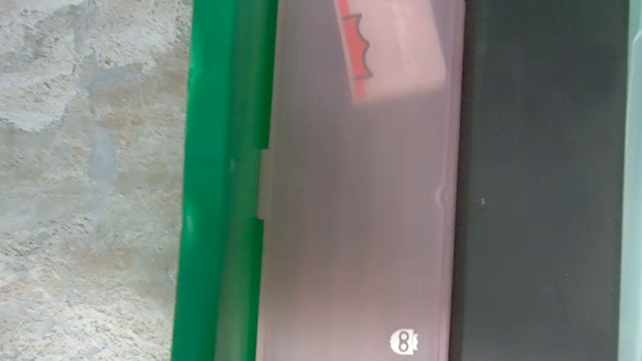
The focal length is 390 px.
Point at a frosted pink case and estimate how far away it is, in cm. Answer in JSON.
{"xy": [363, 142], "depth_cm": 15.0}
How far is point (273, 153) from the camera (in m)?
0.146
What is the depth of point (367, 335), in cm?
14.8
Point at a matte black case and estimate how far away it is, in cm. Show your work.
Pixel: (541, 145)
Edge pixels: (456, 206), (621, 212)
Apparent size = sqrt((621 - 456)^2 + (212 - 206)^2) = 165 px
True size: about 6.8 cm
Distance = focal length * true size / apparent size = 390 * 6.8 / 165 = 16.1 cm
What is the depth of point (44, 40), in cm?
15.7
